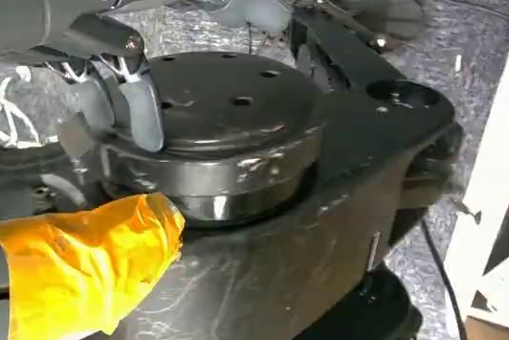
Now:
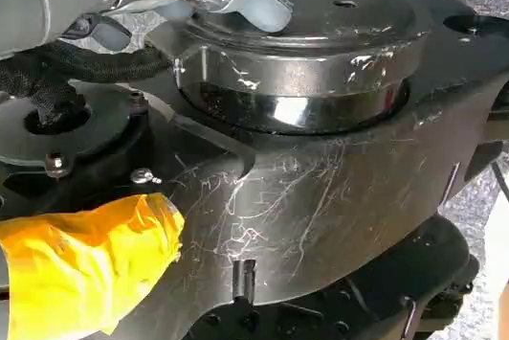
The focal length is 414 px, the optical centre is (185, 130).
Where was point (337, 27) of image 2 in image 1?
[228, 128]
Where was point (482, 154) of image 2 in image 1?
[406, 217]
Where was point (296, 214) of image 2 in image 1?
[203, 306]
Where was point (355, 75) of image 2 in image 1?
[246, 176]
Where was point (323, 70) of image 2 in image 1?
[213, 173]
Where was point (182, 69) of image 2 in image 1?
[83, 169]
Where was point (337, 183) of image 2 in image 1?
[241, 275]
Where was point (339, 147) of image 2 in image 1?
[238, 242]
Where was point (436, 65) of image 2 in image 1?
[348, 142]
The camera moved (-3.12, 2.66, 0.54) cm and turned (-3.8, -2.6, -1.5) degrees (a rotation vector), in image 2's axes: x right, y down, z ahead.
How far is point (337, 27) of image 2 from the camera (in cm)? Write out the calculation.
Same point in image 1: (228, 128)
Lens distortion: small
Corrected for the turn = (228, 128) rotated by (3.8, 2.6, 1.5) degrees = (248, 102)
Disparity in x = 248 - 337 = -89 px
Pixels from centre = 248 - 185 = 63 px
Depth = (focal length · move right - pixels from centre · move ahead) / disparity = (414 · (-3.12) - 63 · 0.54) / (-89) = (-1291.68 - 34.02) / (-89) = -1325.7 / (-89) = 14.9 cm
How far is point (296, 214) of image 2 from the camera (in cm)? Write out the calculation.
Same point in image 1: (203, 306)
Lens distortion: small
Corrected for the turn = (203, 306) rotated by (3.8, 2.6, 1.5) degrees = (217, 275)
Disparity in x = 217 - 296 = -79 px
Pixels from centre = 217 - 185 = 32 px
Depth = (focal length · move right - pixels from centre · move ahead) / disparity = (414 · (-3.12) - 32 · 0.54) / (-79) = (-1291.68 - 17.28) / (-79) = -1308.96 / (-79) = 16.6 cm
